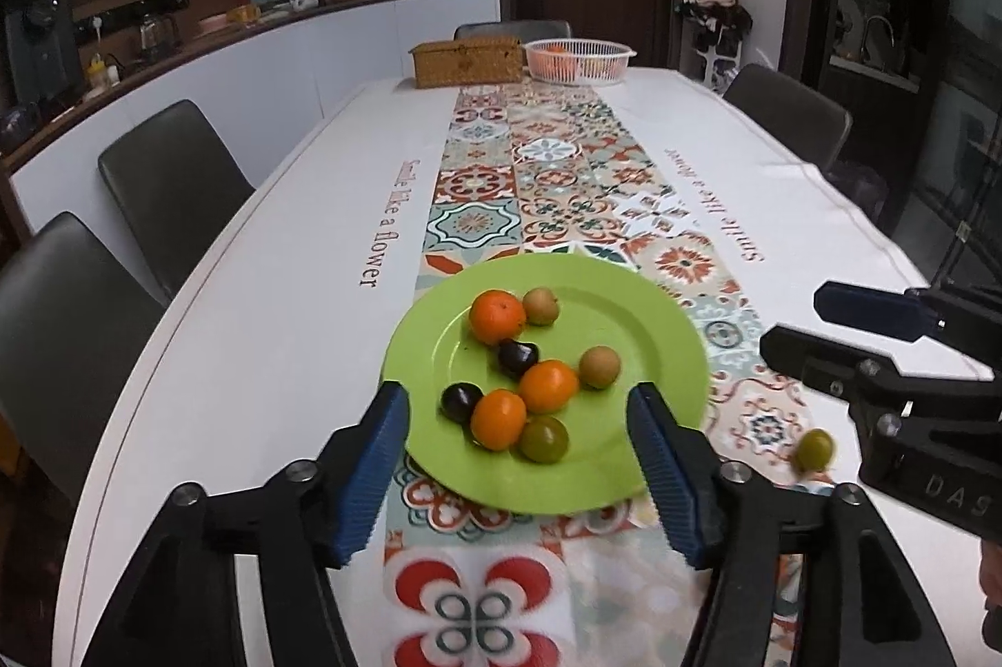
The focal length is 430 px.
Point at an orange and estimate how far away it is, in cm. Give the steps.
Position in the image: (497, 420)
Edge pixels: (474, 409), (522, 430)
Size in the image = √((522 - 474)² + (430 - 409)²) = 52 px
True size ≈ 2.9 cm
Depth = focal length × true size / size in the image = 430 × 2.9 / 52 = 24.0 cm
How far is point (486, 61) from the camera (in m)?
0.870
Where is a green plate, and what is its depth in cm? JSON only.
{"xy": [609, 305], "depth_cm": 32.4}
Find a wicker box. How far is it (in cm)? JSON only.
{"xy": [478, 59], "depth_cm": 86.8}
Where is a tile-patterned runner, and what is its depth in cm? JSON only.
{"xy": [513, 610], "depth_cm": 16.9}
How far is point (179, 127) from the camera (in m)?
0.743
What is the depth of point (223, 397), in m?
0.271
